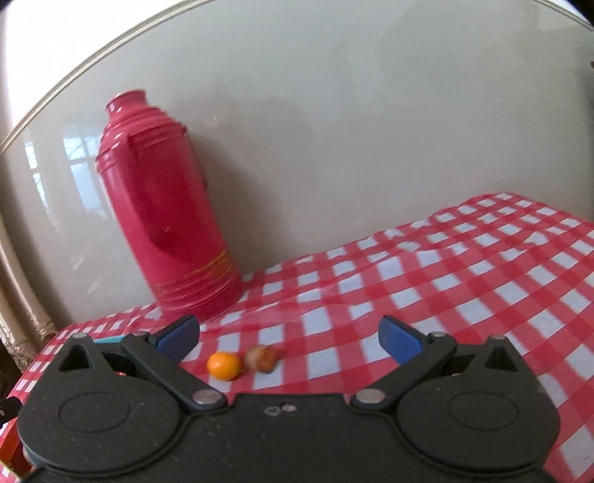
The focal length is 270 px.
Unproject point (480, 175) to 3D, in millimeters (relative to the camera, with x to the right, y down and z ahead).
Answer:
(404, -162, 470)

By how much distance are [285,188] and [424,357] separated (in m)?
0.436

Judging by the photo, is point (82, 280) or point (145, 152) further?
point (82, 280)

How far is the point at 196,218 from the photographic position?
370 millimetres

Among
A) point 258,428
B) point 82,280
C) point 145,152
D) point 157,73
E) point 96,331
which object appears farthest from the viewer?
point 82,280

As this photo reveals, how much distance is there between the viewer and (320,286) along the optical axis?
0.383 meters

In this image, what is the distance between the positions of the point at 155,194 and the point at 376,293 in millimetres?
304

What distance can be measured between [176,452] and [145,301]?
0.604 m

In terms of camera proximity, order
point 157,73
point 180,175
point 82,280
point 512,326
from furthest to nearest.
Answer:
point 82,280
point 157,73
point 180,175
point 512,326

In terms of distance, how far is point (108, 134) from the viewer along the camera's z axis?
1.005 ft

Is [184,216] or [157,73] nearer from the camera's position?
[184,216]

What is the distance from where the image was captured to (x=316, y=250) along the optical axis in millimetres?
519

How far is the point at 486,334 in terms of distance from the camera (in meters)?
0.202

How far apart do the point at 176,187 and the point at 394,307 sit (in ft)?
1.024

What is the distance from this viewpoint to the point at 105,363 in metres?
0.064

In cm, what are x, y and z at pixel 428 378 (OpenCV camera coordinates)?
(4.0, 3.6, 6.6)

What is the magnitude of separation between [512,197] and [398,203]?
0.264 m

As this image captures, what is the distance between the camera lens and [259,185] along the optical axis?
478 mm

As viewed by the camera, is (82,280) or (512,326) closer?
(512,326)

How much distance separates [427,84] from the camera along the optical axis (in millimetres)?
410

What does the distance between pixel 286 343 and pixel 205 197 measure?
0.246 m

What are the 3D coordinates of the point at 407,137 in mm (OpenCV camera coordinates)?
(217, -212, 449)

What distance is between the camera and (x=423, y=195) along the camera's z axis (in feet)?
1.591
